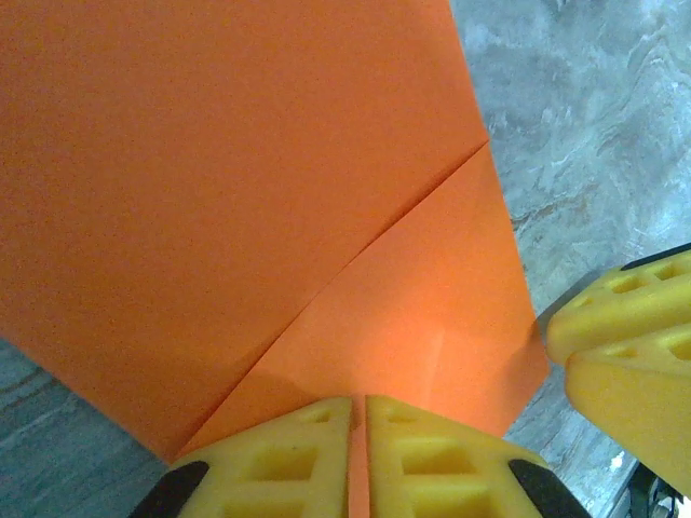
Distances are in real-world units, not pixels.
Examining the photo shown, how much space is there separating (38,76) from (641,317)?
0.15 m

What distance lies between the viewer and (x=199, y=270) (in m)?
0.07

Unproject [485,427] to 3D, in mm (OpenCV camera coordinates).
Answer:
(43, 54, 135)

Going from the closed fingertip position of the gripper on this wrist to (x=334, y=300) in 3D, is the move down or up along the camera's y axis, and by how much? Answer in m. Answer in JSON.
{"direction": "up", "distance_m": 0.027}

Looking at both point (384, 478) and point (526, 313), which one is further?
point (526, 313)

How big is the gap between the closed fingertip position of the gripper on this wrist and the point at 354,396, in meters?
0.005

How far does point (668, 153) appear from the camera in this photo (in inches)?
7.06

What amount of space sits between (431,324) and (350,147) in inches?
1.96

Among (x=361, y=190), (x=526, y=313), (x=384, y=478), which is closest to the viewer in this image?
(x=384, y=478)

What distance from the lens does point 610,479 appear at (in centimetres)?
22.8

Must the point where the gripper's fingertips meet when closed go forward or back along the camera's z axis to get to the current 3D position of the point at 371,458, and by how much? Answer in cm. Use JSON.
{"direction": "back", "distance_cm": 2.8}

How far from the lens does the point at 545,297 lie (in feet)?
0.46

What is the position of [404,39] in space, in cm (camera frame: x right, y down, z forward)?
(1.1, -4.4, 8.4)

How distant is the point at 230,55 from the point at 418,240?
5.5cm

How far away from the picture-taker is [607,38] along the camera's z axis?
130mm

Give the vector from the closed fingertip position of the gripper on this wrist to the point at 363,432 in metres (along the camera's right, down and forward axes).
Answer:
(0.002, 0.005, 0.006)

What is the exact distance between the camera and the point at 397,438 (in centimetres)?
7.0

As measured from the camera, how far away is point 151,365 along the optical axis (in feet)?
0.22

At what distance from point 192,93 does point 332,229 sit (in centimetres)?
3.4

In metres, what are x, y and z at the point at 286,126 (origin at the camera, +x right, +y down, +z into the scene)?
(-0.011, -0.023, 0.073)

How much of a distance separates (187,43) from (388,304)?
6.3 centimetres

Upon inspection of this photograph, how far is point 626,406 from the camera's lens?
102 mm

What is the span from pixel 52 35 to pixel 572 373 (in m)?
0.13

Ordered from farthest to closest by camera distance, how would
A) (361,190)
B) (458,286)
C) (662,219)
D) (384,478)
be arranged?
(662,219)
(458,286)
(361,190)
(384,478)

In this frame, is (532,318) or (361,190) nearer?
(361,190)

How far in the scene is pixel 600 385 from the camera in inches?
4.19

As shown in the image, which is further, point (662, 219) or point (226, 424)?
point (662, 219)
